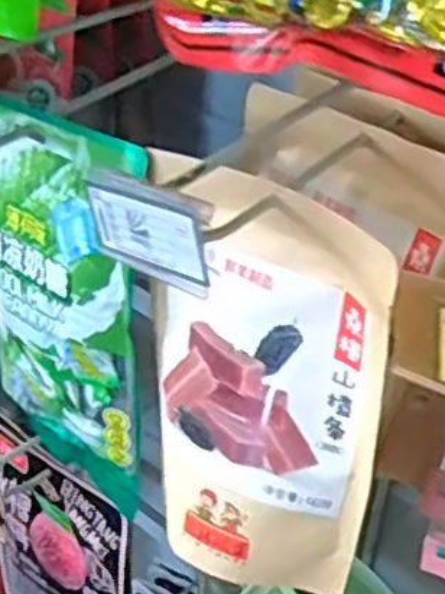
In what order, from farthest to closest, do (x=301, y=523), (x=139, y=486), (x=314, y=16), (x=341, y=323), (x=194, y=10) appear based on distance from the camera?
(x=139, y=486)
(x=301, y=523)
(x=341, y=323)
(x=194, y=10)
(x=314, y=16)

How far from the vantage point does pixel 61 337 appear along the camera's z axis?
53.3cm

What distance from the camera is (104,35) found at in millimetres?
641

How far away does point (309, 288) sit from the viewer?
0.42 metres

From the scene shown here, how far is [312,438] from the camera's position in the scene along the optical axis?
1.486 ft

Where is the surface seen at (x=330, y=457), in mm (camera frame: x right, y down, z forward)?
(55, 83, 455)

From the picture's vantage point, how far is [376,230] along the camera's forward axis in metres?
0.48

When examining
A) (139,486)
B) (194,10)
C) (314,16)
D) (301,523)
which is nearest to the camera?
(314,16)

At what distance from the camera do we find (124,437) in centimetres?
55.7

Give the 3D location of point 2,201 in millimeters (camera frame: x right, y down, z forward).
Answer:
(-132, -57, 524)

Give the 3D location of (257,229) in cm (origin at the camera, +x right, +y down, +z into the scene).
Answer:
(1.6, -3.1, 41.3)

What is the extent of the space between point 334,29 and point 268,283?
0.15 meters

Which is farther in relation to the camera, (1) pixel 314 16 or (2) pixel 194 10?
(2) pixel 194 10

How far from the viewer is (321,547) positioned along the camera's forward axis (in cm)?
48.7

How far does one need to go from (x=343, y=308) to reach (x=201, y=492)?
14.9 cm

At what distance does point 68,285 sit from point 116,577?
27.8 centimetres

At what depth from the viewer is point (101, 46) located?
0.65 metres

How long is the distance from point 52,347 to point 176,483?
0.12 m

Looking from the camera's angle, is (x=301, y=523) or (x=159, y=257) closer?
(x=159, y=257)

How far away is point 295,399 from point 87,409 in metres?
0.17

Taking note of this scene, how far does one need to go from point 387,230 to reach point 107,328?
16.4 centimetres

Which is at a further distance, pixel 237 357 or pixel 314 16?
pixel 237 357

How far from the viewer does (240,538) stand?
1.620 feet
